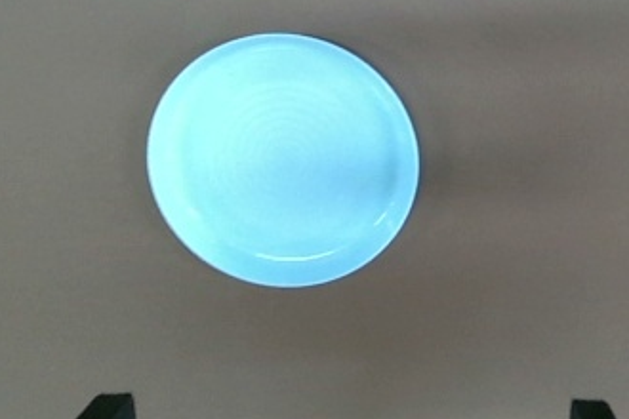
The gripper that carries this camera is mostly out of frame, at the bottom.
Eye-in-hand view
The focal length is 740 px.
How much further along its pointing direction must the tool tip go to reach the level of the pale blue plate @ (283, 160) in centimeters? 36.3 cm
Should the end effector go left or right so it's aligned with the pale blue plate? left
